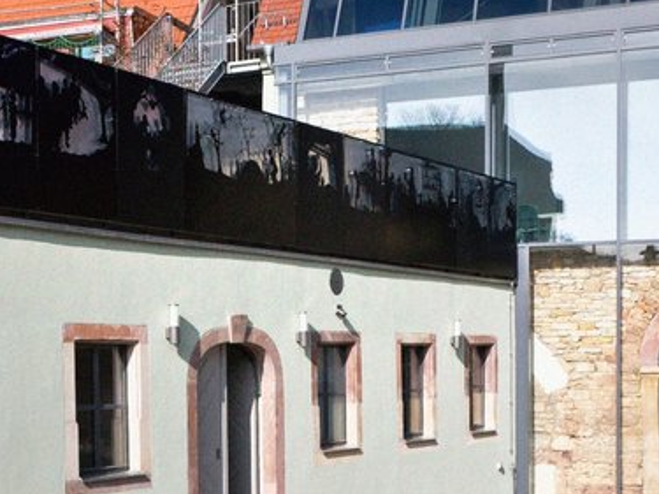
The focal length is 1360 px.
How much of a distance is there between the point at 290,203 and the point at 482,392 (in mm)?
5272

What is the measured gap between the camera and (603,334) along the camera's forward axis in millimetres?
17909

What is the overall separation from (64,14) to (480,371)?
11.1 meters

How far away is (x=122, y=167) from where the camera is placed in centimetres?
1126

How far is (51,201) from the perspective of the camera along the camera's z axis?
34.4 ft

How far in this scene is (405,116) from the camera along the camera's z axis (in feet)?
63.4

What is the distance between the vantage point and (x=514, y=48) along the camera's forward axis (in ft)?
61.8

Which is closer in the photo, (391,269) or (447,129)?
(391,269)

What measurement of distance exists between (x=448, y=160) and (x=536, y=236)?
5.34 feet

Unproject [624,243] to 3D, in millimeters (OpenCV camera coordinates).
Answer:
(3821, -48, 17861)

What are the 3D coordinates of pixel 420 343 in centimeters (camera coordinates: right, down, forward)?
(108, 114, 1618)

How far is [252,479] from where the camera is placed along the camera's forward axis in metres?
13.3

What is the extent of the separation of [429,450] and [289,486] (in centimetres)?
313

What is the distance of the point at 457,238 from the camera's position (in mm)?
17051

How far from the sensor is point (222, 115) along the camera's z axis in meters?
12.6

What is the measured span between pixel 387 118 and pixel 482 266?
3.01 meters

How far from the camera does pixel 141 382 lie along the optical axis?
11403mm

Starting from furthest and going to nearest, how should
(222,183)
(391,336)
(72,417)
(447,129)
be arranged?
1. (447,129)
2. (391,336)
3. (222,183)
4. (72,417)

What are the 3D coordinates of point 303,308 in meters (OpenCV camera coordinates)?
(-0.27, 0.63, 13.91)

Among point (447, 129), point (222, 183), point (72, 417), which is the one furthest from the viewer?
point (447, 129)

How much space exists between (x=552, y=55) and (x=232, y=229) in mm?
7440

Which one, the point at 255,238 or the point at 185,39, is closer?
the point at 255,238

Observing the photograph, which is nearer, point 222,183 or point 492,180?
point 222,183
